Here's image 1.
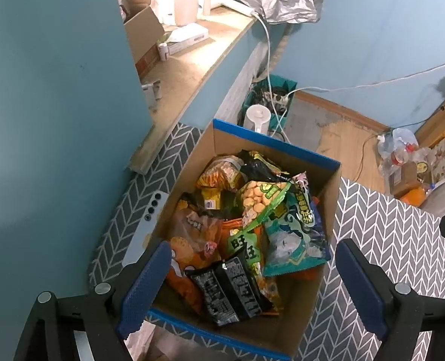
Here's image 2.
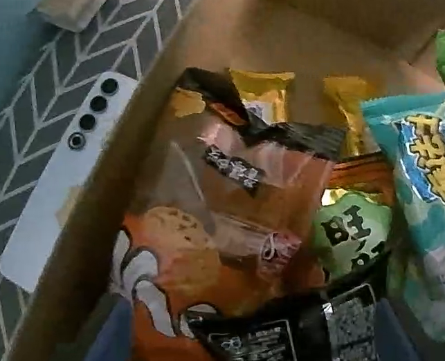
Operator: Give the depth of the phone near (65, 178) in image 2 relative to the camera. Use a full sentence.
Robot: The range from the camera to the phone near (65, 178) in image 2 is 266 millimeters.
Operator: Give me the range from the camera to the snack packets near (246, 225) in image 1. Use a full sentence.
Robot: The snack packets near (246, 225) in image 1 has a depth from the camera of 275 millimeters.
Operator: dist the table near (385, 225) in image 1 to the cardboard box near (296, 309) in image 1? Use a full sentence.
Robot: Taking depth into account, the table near (385, 225) in image 1 and the cardboard box near (296, 309) in image 1 are 273 millimeters apart.
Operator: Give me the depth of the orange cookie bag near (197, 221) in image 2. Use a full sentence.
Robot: The z-distance from the camera to the orange cookie bag near (197, 221) in image 2 is 162 millimeters.
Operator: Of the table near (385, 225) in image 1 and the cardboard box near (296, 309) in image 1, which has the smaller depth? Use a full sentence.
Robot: Checking the table near (385, 225) in image 1 against the cardboard box near (296, 309) in image 1, the one with less depth is the cardboard box.
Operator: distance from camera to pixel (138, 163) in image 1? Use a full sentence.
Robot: Measured from the camera, pixel (138, 163) in image 1 is 410 millimeters away.
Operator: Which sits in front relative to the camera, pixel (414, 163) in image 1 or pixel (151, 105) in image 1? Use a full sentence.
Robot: Pixel (414, 163) in image 1 and pixel (151, 105) in image 1 differ in depth, and the closer of them is pixel (151, 105) in image 1.
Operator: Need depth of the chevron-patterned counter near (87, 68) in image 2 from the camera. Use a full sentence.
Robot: The z-distance from the camera to the chevron-patterned counter near (87, 68) in image 2 is 287 millimeters.
